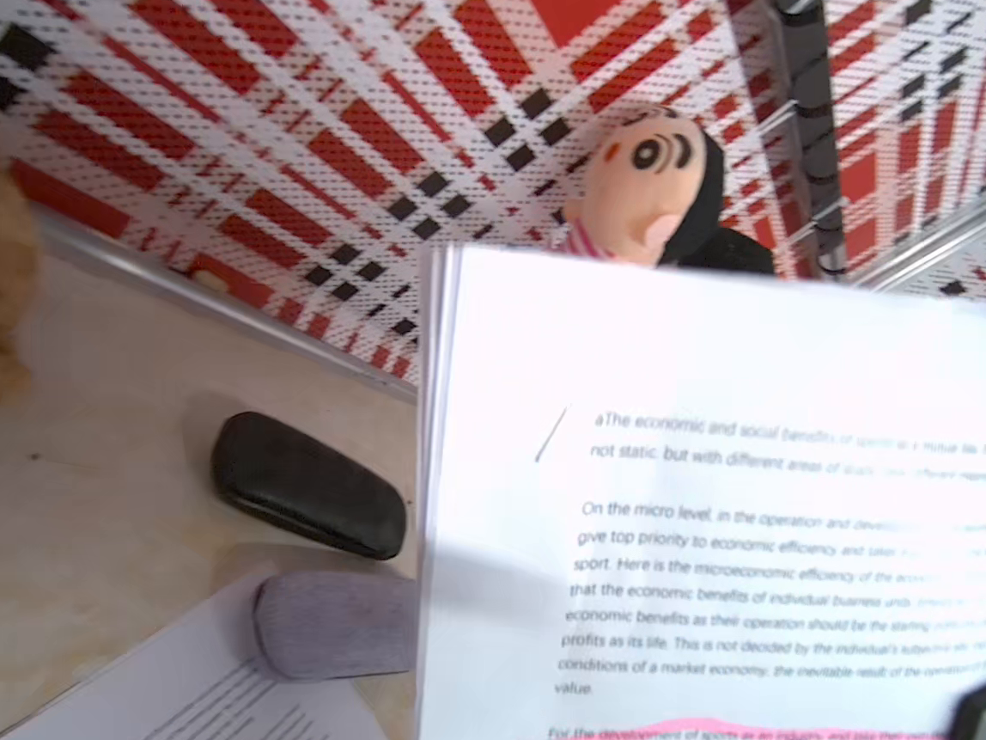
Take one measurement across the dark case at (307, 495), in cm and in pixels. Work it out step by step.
True size ≈ 6.1 cm
Endpoints: (292, 531), (329, 447)
Size in pixels = sqrt((329 - 292)^2 + (531 - 447)^2) = 92 px
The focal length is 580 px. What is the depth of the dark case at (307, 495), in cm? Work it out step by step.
Distance from the camera = focal length * true size / size in pixels = 580 * 6.1 / 92 = 38.5 cm
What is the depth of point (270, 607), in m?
0.334
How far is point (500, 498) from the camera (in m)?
0.128
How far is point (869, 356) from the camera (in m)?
0.130
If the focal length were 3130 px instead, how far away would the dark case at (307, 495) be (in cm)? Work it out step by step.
Distance from the camera = focal length * true size / size in pixels = 3130 * 6.1 / 92 = 207.5 cm
